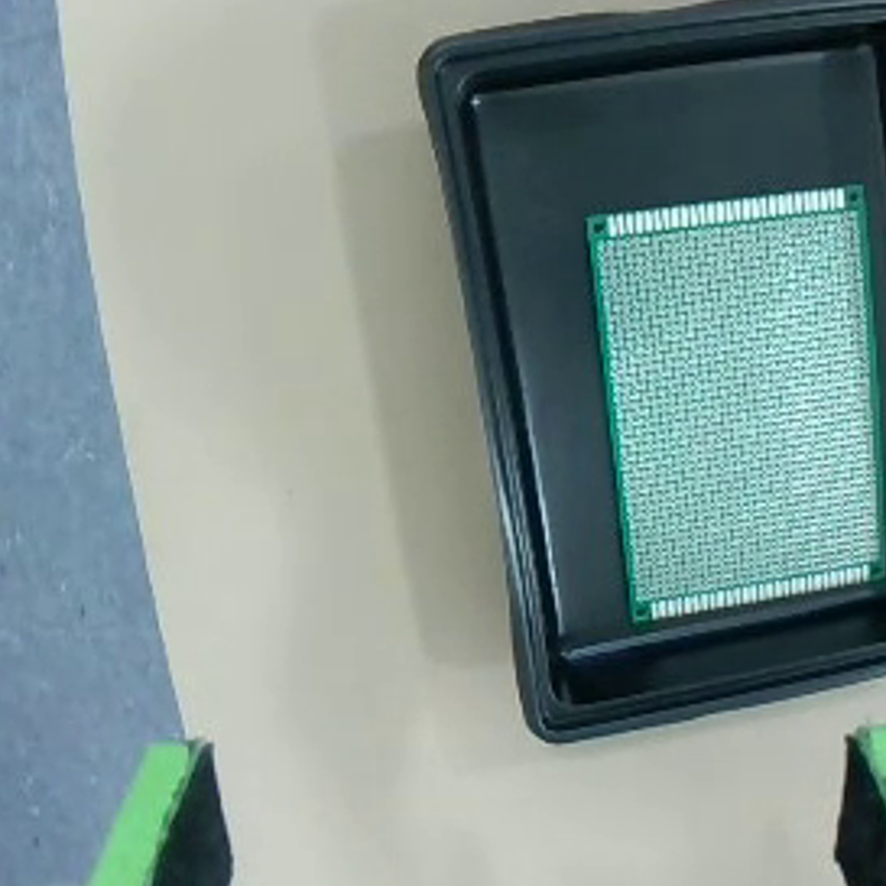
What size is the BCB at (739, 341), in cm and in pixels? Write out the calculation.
Real span ~ 11.7 cm
Edges: (724, 202), (769, 599)
Apparent span = sqrt((769 - 724)**2 + (599 - 202)**2) = 400 px
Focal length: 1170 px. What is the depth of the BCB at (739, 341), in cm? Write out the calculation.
Distance from the camera = focal length * real span / apparent span = 1170 * 11.7 / 400 = 34.2 cm
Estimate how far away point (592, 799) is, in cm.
35.4
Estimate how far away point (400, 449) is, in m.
0.322
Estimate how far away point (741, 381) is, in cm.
32.5
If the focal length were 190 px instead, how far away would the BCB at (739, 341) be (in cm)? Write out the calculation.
Distance from the camera = focal length * real span / apparent span = 190 * 11.7 / 400 = 5.6 cm
